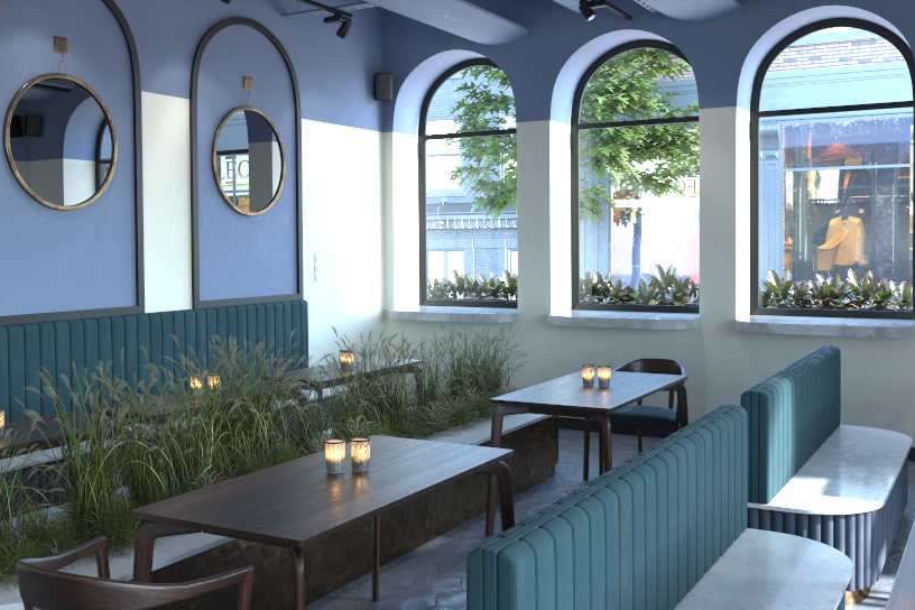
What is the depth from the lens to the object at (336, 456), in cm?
376.3
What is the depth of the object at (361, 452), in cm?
379.3
